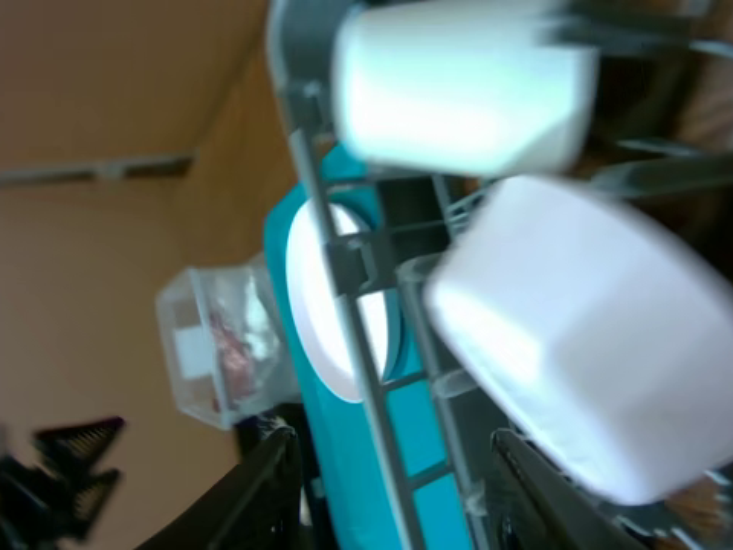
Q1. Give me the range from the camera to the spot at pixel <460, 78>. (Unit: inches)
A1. 6.4

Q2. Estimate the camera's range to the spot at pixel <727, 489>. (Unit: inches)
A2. 7.8

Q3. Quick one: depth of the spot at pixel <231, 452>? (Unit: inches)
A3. 41.0

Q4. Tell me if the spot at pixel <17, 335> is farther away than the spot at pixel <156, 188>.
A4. No

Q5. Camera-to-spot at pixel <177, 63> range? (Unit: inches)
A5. 23.0

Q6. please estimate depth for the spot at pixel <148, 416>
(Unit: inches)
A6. 38.7

